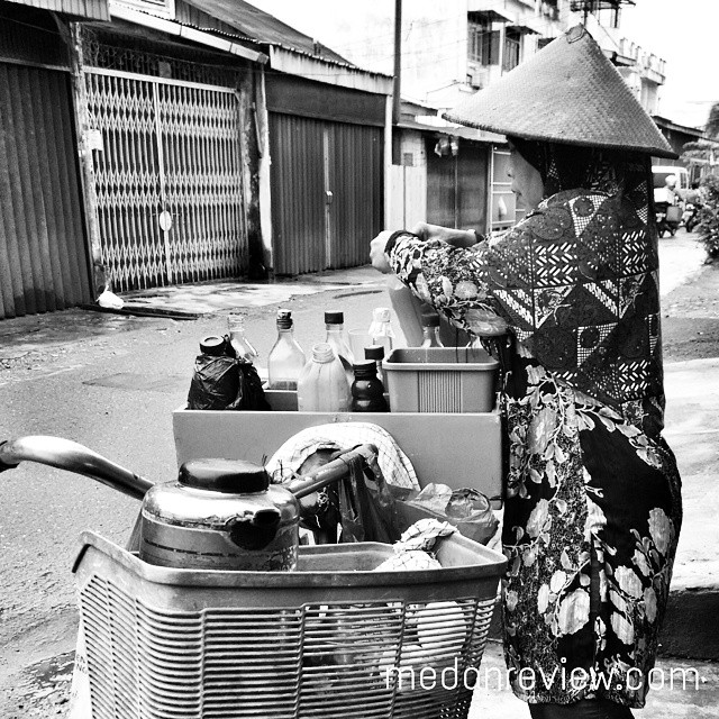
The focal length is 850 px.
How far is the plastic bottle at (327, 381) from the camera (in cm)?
210.5
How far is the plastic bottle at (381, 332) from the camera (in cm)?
254.7
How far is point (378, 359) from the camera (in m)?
2.168
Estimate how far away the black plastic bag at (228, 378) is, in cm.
205.1
